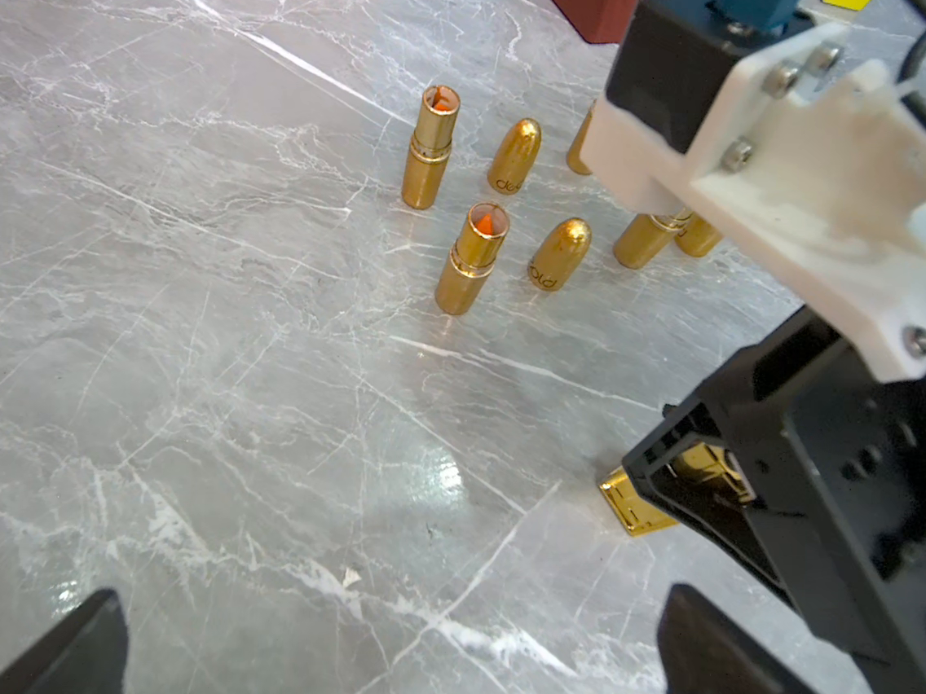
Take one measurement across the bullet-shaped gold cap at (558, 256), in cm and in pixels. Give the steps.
Actual size ≈ 3.8 cm
Opposite edges: (538, 287), (583, 220)
Size in the image = √((583 - 538)² + (287 - 220)²) = 81 px
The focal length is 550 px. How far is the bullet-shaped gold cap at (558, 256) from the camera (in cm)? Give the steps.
Depth = focal length × actual size / size in the image = 550 × 3.8 / 81 = 25.8 cm
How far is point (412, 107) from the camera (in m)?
0.31
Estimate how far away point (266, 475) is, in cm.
21.2
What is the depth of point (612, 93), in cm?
14.1
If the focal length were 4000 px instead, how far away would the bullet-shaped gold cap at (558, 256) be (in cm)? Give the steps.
Depth = focal length × actual size / size in the image = 4000 × 3.8 / 81 = 187.7 cm
